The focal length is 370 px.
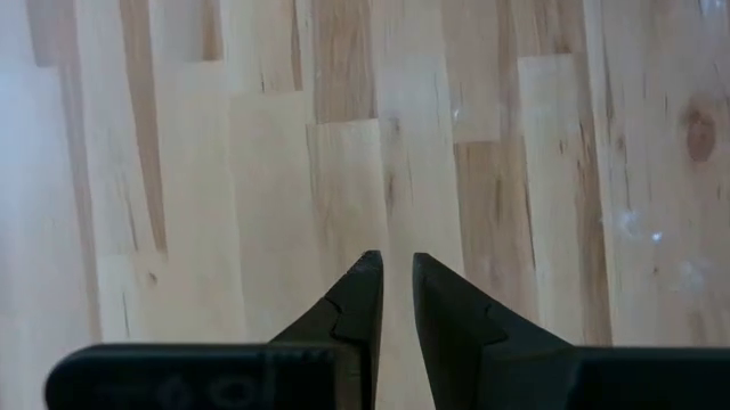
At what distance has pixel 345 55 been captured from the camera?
224mm

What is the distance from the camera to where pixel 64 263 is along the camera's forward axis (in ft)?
0.721

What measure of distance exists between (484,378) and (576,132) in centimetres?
21.4

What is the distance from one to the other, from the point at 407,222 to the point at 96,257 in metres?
0.189

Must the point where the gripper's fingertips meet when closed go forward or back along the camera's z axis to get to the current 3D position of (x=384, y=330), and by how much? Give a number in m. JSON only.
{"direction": "forward", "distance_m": 0.114}

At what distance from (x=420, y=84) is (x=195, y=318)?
7.73 inches

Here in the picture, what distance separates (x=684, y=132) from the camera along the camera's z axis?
0.226m

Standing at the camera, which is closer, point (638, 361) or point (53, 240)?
point (638, 361)

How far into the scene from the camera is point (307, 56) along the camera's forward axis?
8.81 inches

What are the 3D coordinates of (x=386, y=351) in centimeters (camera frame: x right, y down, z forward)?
(1.1, 8.7, 22.3)

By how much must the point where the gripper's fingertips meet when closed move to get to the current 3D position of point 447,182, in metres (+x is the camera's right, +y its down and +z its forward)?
(0.038, -0.035, 0.115)

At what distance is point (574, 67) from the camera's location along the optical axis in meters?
0.226

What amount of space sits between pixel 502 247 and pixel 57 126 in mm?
278

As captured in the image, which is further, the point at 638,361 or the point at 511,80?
the point at 511,80

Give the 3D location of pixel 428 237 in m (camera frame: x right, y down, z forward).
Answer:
(0.036, 0.017, 0.224)

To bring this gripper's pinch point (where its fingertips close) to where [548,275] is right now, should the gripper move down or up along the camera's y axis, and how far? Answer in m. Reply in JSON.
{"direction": "down", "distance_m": 0.022}

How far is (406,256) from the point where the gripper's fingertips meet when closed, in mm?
115

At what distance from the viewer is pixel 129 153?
0.725 feet

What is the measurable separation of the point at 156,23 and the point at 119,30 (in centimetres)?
2.3

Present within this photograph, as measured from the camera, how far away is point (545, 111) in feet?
0.739

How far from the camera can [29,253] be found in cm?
21.9

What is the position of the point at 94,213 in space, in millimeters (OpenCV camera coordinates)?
(-165, 3, 220)

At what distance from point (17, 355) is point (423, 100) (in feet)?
0.945

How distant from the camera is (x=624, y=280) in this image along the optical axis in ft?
0.738
